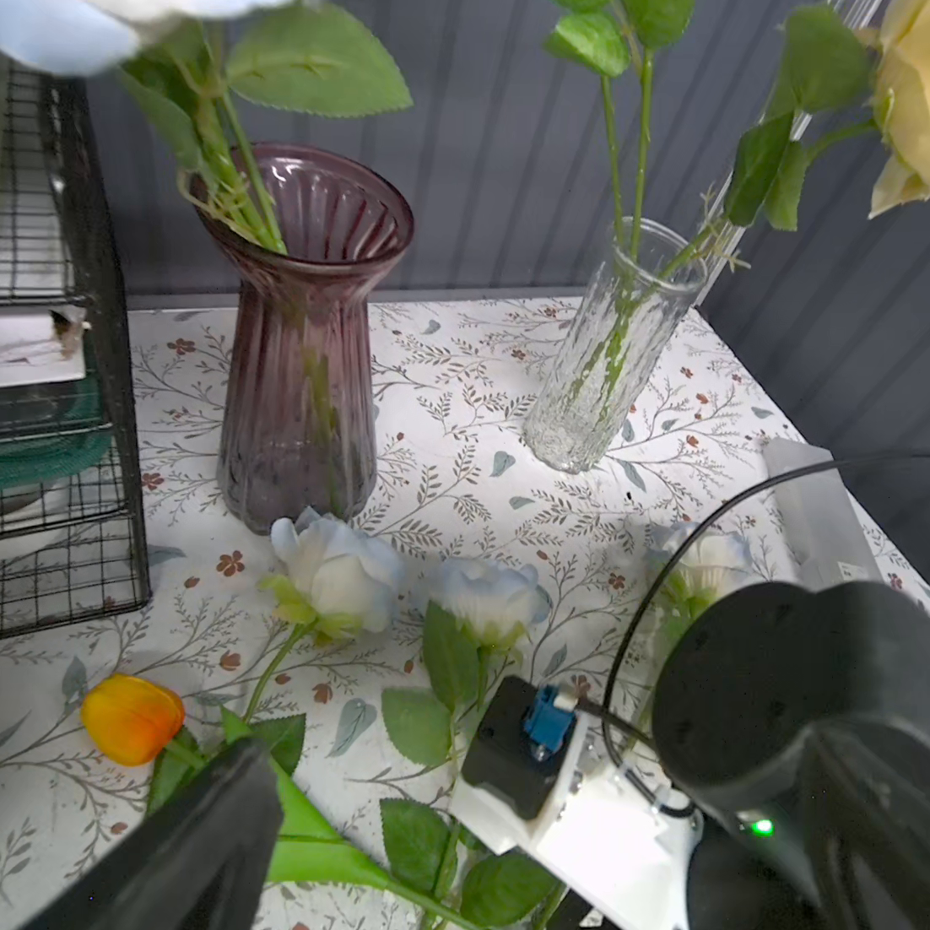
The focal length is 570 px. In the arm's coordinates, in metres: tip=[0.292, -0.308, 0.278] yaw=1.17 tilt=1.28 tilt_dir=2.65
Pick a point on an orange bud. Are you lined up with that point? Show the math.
Orange bud: at (130, 719)
Spot straight below the gripper: below the picture
Gap right in the picture: about -0.133 m
Gap up in the picture: about 0.075 m
Picture right, in the arm's axes = (cos(yaw), sin(yaw)) = (cos(1.17), sin(1.17)) = (0.390, 0.921)
Picture up, in the arm's axes = (-sin(yaw), cos(yaw)) = (-0.921, 0.390)
Move = gap right * picture right + gap up * picture up = -0.133 * (0.390, 0.921) + 0.075 * (-0.921, 0.390) = (-0.121, -0.093) m
New position = tip + move = (0.292, -0.308) + (-0.121, -0.093) = (0.171, -0.401) m
Distance to move = sqrt((-0.121)^2 + (-0.093)^2) = 0.153 m
Lined up (within 0.02 m)? 0.153 >= 0.02, so no
